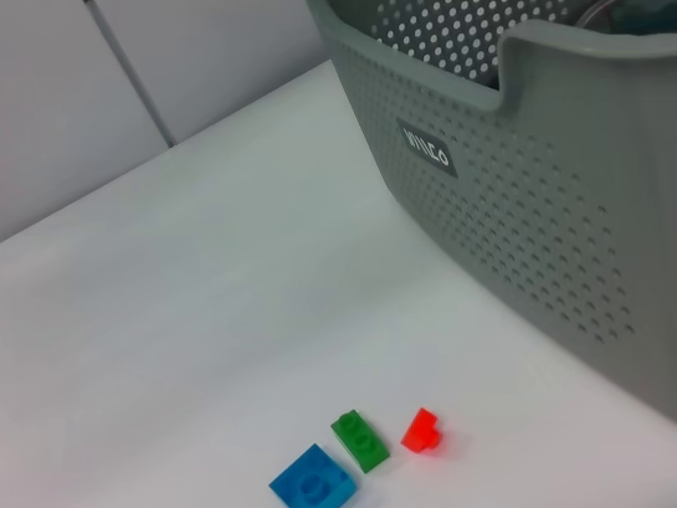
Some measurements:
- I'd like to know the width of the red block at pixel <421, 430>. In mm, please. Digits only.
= 15
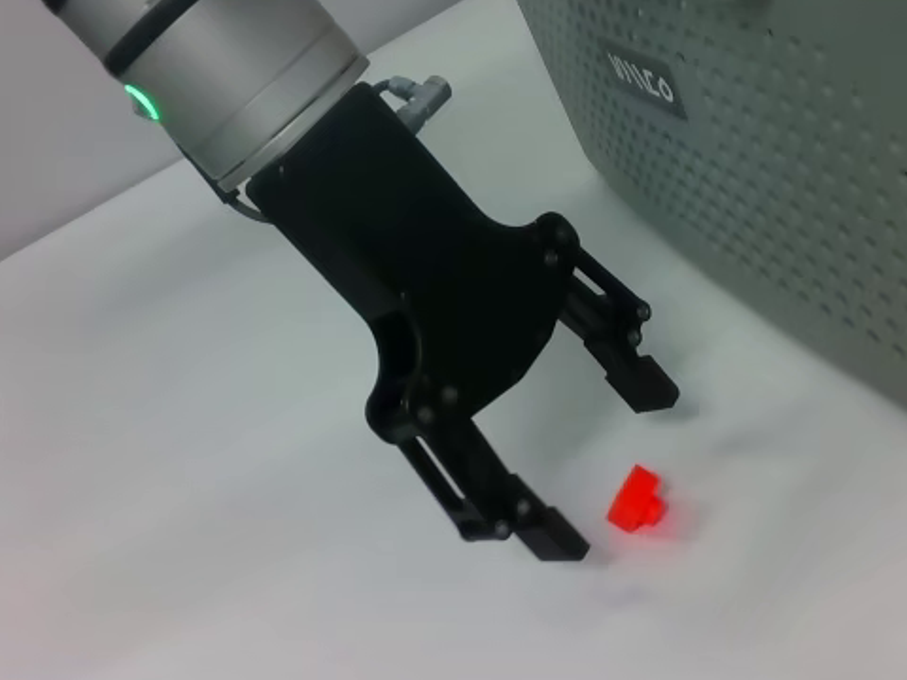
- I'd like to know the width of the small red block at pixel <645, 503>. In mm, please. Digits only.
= 15
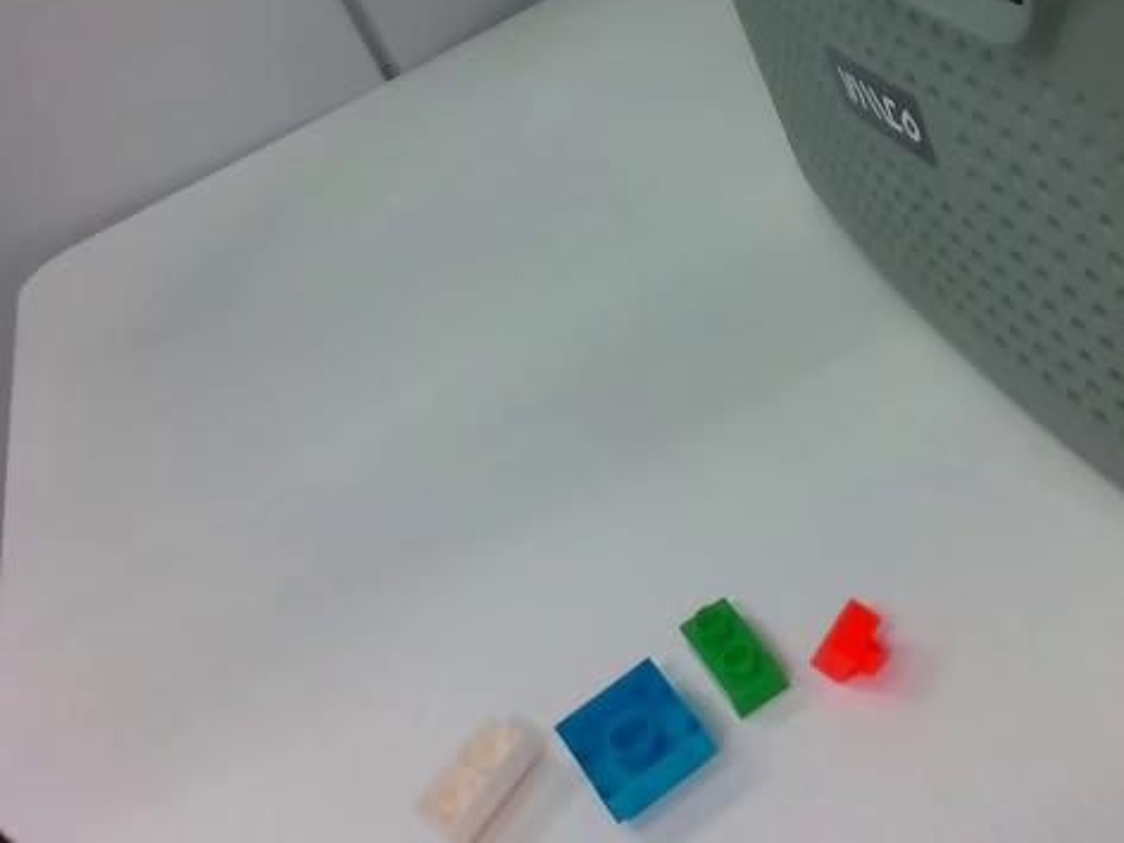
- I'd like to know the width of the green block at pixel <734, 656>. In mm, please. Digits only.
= 16
